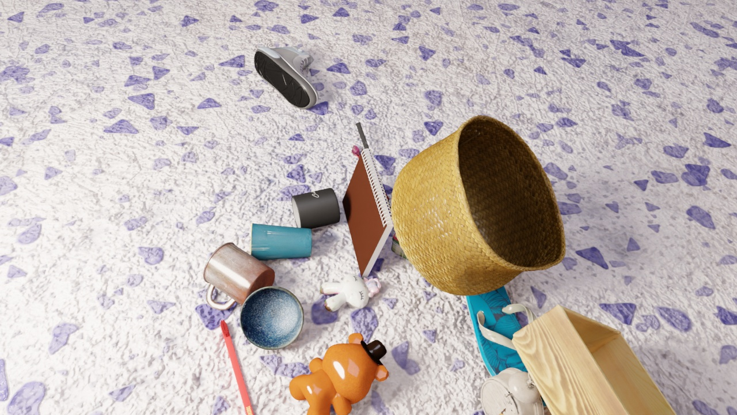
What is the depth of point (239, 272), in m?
0.956
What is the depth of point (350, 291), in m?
1.012
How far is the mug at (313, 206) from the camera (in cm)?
115.1
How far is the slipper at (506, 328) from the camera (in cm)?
98.4
